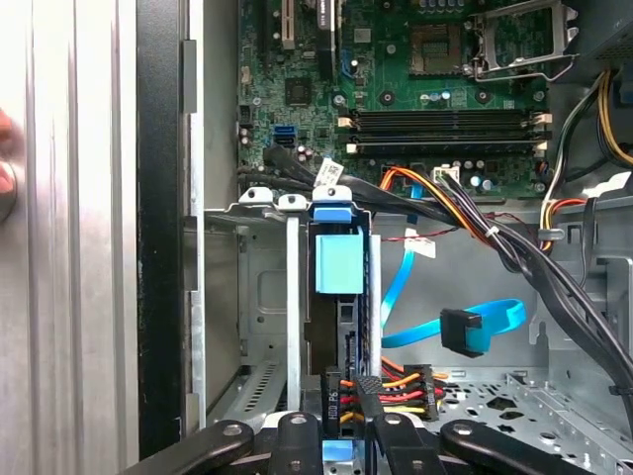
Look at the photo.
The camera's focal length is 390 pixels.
the grey drive cage at [259, 296] z-depth: 33.4cm
lens-to-spot at pixel [457, 346] distance: 19.5cm
depth of the spot at pixel [45, 409]: 34.8cm
the spot at pixel [45, 78] depth from viewpoint: 34.9cm
